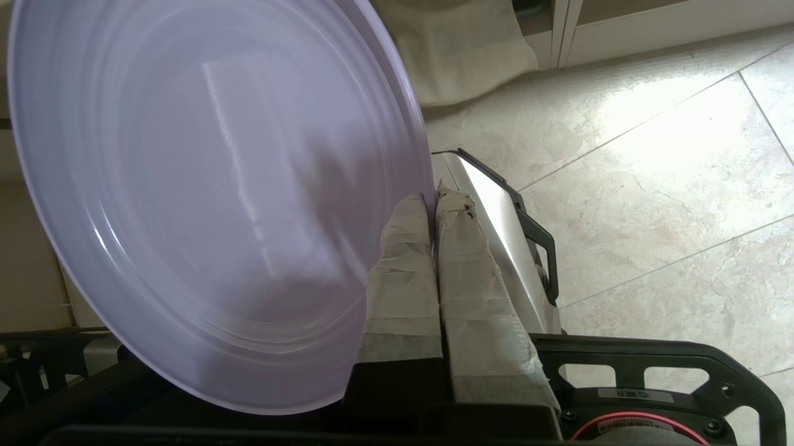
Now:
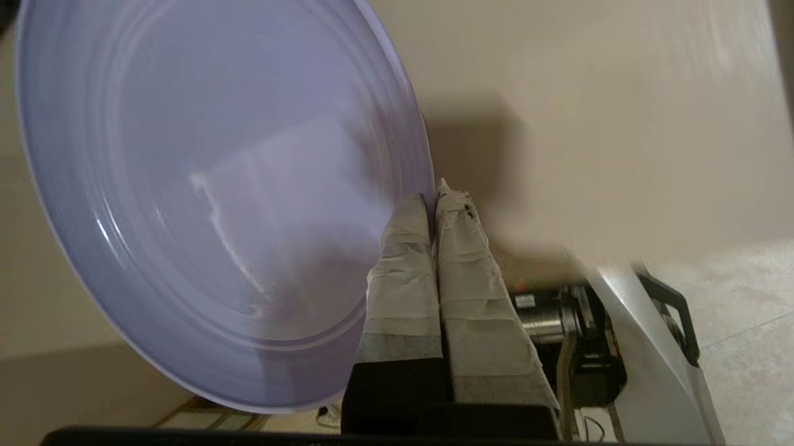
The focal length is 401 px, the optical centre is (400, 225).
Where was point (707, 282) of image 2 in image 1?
[579, 243]
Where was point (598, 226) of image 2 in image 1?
out of view
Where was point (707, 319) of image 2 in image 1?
[574, 279]
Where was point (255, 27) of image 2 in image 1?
out of view
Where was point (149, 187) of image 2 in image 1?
out of view
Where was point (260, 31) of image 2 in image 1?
out of view
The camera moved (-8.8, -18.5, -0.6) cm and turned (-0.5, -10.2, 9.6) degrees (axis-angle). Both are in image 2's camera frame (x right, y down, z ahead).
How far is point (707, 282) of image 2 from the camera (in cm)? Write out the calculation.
Match in image 1: (579, 243)
Lens distortion: small
With the camera's turn undone = (579, 243) rotated by (0.5, 10.2, -9.6) degrees = (673, 202)
Parallax in y = 202 - 282 = -80 px
Pixels from centre = 202 - 225 = -23 px
Depth = (focal length * move down - pixels from centre * move ahead) / parallax = (401 * (-18.5) - (-23) * (-0.6)) / (-80) = (-7418.5 - 13.8) / (-80) = -7432.3 / (-80) = 92.9 cm
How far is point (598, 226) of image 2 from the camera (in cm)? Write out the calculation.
Match in image 1: out of view, so can't triangulate
Estimated depth ~ 15.8 cm
